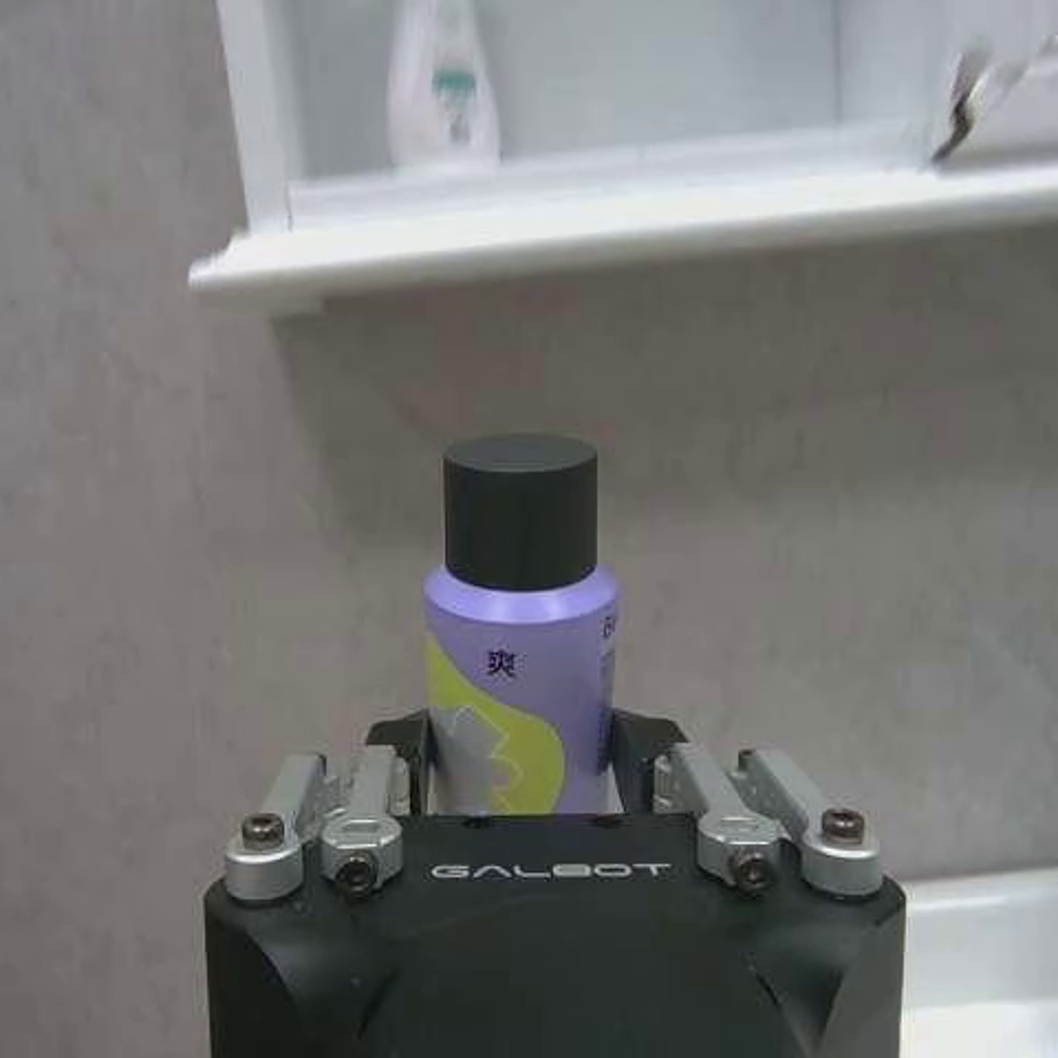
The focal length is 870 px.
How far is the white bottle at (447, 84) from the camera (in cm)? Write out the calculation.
Actual size ≈ 4.2 cm
Edge pixels: (389, 84), (488, 84)
Size in the image = 488 - 389 = 99 px
Depth = focal length · actual size / size in the image = 870 · 4.2 / 99 = 36.9 cm
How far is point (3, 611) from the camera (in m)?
0.47
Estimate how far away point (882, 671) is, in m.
0.49
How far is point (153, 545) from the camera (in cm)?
46.7
